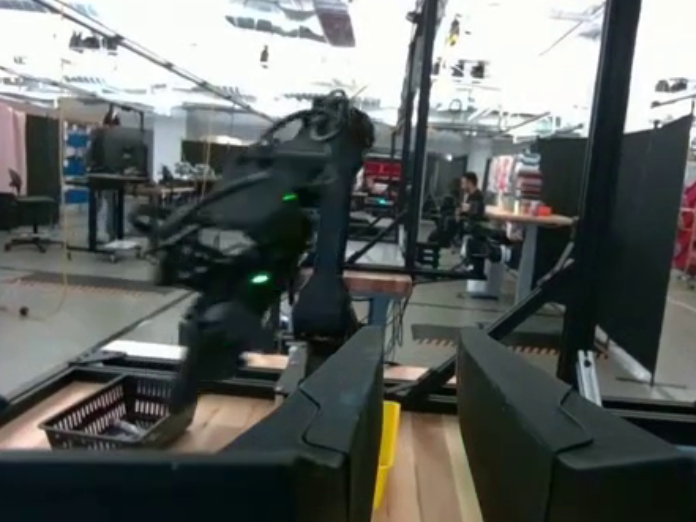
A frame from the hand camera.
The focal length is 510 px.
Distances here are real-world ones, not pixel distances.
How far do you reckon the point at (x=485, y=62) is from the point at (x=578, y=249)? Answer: Looks like 4.73 meters.
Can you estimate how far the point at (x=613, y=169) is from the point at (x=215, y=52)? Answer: I'd say 5.45 meters.
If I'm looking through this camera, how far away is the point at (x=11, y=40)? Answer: Depth: 4.98 meters.
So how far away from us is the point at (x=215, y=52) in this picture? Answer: Approximately 5.40 meters.
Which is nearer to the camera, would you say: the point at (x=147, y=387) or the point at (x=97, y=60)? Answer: It looks like the point at (x=147, y=387) is nearer.
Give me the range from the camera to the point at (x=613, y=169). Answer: 0.65 meters.
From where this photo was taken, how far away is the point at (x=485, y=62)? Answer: I'd say 4.88 meters.
